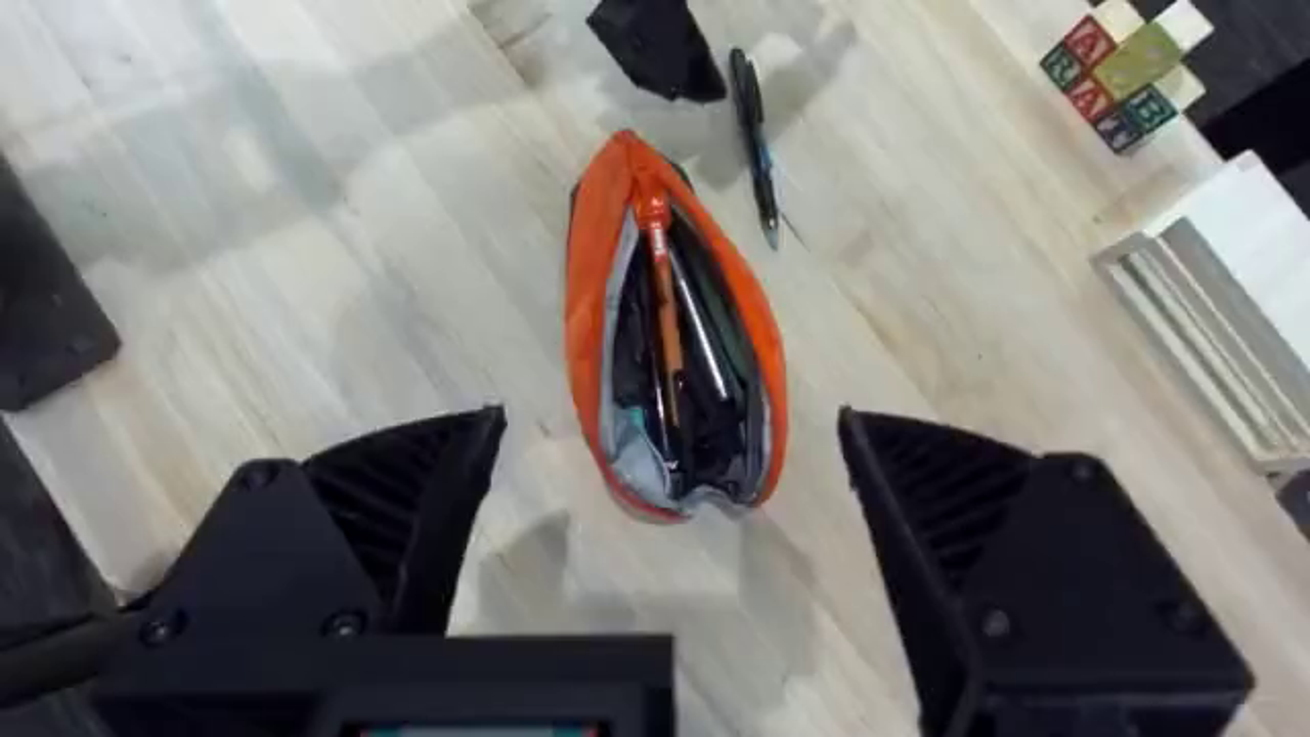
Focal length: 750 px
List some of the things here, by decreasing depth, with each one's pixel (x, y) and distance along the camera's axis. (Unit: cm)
1. wooden letter block: [1061, 66]; 54.4 cm
2. wooden letter block: [1087, 95]; 54.1 cm
3. wooden letter block: [1114, 127]; 53.8 cm
4. wooden letter block: [1087, 41]; 51.8 cm
5. black pen: [744, 78]; 51.4 cm
6. wooden letter block: [1149, 109]; 51.0 cm
7. wooden letter block: [1149, 54]; 48.8 cm
8. orange pencil case: [733, 435]; 43.0 cm
9. black plastic part: [54, 332]; 41.9 cm
10. black plastic part: [660, 46]; 40.0 cm
11. orange pen: [651, 209]; 38.7 cm

